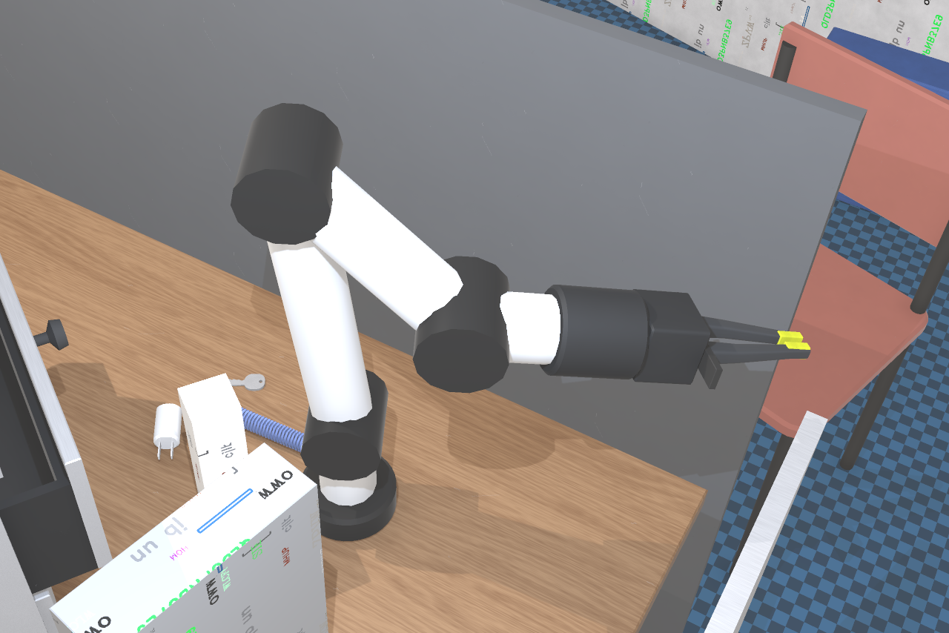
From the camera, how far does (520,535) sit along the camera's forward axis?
1.166 meters

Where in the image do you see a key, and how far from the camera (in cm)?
(250,382), 128.2 cm

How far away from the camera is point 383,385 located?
43.42 inches

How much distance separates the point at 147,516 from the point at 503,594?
357mm

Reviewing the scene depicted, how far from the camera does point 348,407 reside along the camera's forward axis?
1.036m

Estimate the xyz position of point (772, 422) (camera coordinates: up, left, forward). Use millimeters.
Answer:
(-172, -484, 1923)

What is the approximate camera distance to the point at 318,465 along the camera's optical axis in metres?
1.074

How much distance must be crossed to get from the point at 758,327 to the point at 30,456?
2.065ft

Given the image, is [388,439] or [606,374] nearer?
[606,374]

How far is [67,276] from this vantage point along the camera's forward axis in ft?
4.539

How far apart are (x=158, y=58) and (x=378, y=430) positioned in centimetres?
62.4

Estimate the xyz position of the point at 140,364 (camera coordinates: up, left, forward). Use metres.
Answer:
(-0.052, 0.366, 1.295)

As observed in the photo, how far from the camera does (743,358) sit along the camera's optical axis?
3.142ft

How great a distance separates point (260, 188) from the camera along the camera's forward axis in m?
0.841

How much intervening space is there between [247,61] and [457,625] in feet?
2.227

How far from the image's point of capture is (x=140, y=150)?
1563mm

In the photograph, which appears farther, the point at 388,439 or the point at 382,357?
the point at 382,357

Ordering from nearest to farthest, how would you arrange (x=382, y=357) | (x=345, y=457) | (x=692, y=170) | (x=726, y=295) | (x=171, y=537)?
(x=171, y=537)
(x=345, y=457)
(x=692, y=170)
(x=726, y=295)
(x=382, y=357)
